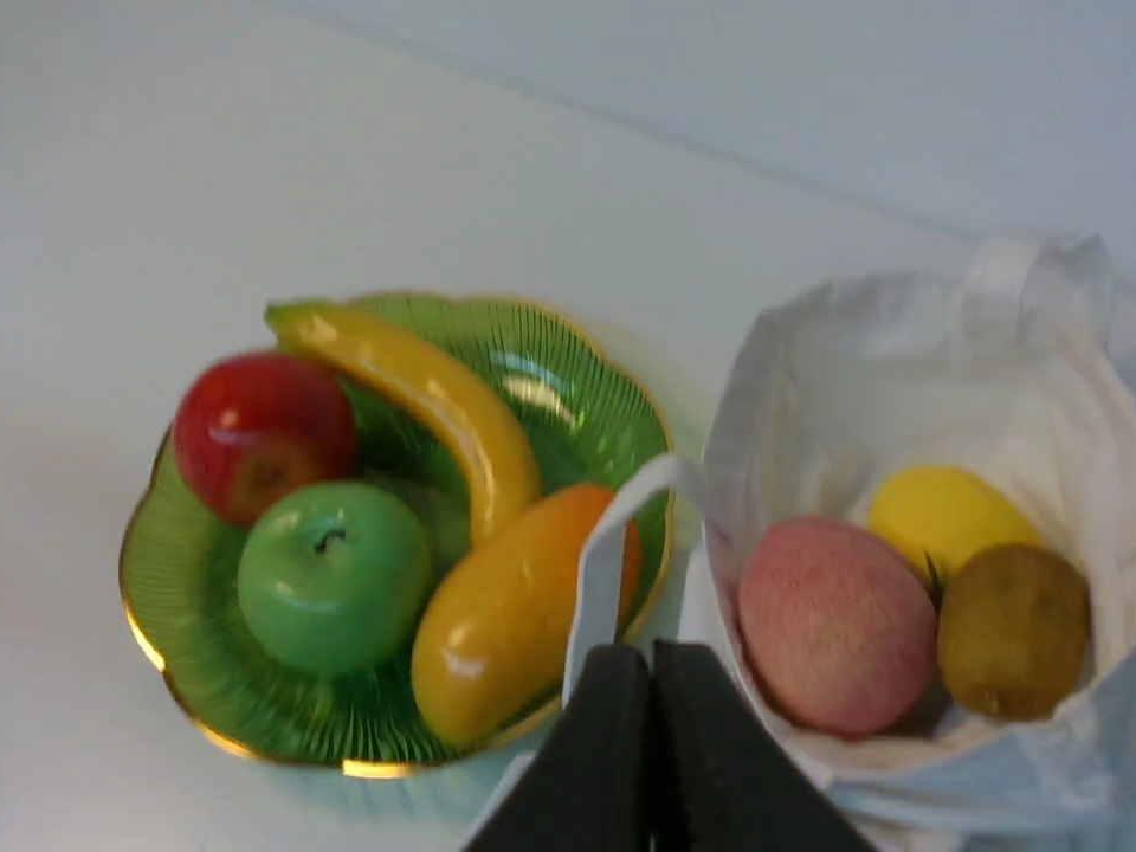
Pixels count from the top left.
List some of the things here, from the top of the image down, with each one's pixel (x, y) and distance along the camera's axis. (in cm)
1. green plate: [583, 418]; 53.6 cm
2. red apple: [253, 430]; 47.7 cm
3. yellow banana: [492, 451]; 49.9 cm
4. yellow lemon: [938, 517]; 43.9 cm
5. green apple: [335, 578]; 43.9 cm
6. pink peach: [838, 628]; 38.6 cm
7. orange mango: [494, 636]; 43.1 cm
8. brown kiwi: [1013, 636]; 37.4 cm

